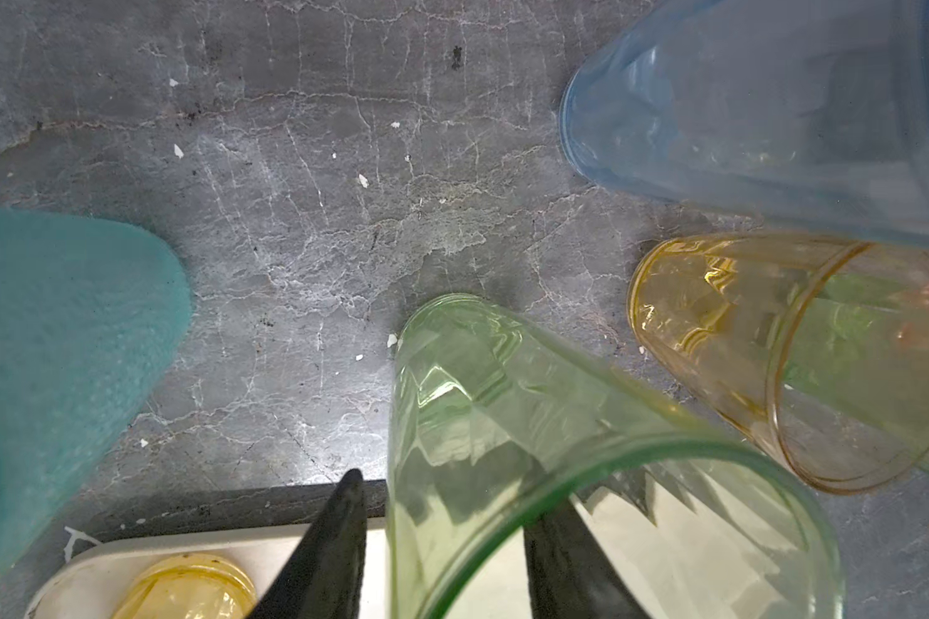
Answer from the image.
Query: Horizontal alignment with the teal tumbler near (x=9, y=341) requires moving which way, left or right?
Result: I'd say left.
